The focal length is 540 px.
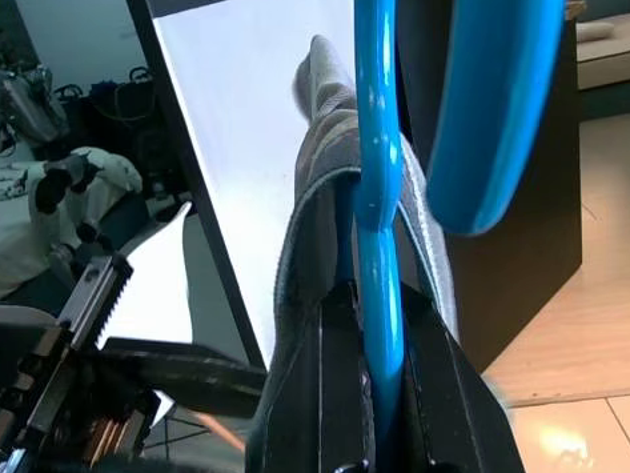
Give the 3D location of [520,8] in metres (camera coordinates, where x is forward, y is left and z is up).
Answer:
(0.060, -0.024, 0.026)

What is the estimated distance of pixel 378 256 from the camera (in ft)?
0.257

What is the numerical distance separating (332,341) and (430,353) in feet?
0.046

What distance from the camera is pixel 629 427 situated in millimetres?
1112

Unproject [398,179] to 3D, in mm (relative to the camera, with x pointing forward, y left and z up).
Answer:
(77, -12, 8)

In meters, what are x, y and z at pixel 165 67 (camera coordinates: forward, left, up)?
(0.923, 0.259, 0.293)

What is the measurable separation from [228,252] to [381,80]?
948 millimetres

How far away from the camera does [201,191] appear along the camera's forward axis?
962 millimetres

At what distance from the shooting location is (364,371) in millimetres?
73

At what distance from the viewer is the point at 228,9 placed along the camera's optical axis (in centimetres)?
90.5

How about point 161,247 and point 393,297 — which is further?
point 161,247

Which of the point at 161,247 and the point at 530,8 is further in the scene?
the point at 161,247

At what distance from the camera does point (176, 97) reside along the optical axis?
91.7 cm

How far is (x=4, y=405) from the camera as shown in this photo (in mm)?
153

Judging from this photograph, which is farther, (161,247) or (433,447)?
(161,247)

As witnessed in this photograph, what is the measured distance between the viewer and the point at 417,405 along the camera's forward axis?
68mm

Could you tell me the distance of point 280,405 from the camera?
0.232 ft

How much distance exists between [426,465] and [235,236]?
947 millimetres

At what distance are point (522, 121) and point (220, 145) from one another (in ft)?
3.011

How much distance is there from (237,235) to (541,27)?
950mm
